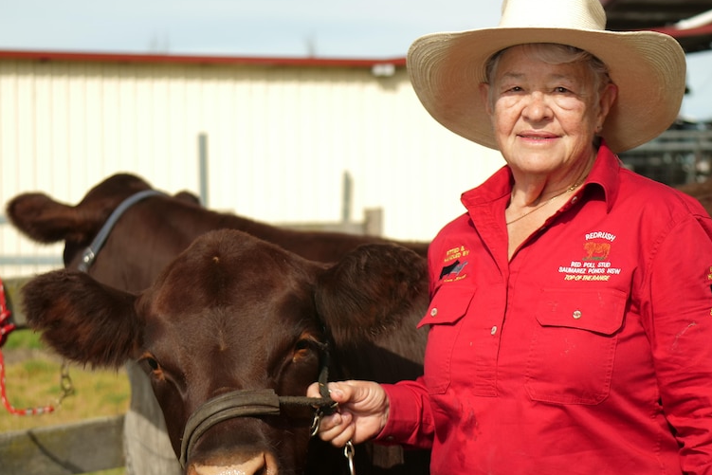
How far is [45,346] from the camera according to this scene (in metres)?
3.24

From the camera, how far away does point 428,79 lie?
3.25 m

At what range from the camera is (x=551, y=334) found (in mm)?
2361

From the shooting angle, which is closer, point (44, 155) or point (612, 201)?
point (612, 201)

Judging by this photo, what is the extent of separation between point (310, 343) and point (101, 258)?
2724 mm

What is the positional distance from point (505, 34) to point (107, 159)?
1252 cm

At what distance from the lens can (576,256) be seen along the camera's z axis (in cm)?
242

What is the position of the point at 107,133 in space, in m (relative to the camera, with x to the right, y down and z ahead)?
(-3.93, -1.65, 14.35)

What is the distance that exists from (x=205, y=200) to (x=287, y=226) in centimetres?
334

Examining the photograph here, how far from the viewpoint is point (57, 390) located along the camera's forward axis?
345 inches

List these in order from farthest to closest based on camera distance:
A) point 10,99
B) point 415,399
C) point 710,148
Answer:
point 10,99 → point 710,148 → point 415,399

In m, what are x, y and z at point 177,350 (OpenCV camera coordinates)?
(-0.55, 0.35, 2.80)

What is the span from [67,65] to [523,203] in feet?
42.0

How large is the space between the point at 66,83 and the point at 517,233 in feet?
42.1

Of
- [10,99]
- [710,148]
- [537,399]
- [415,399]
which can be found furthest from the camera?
[10,99]

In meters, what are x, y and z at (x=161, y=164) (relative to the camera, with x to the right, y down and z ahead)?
(-3.11, -1.17, 14.50)

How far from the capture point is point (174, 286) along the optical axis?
2.95 meters

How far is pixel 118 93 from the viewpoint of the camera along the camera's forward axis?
14319 millimetres

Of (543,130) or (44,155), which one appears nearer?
(543,130)

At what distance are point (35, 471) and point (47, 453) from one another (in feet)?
0.36

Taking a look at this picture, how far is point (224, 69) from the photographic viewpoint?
1452 centimetres

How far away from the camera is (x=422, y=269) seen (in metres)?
3.13

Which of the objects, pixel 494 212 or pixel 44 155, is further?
pixel 44 155
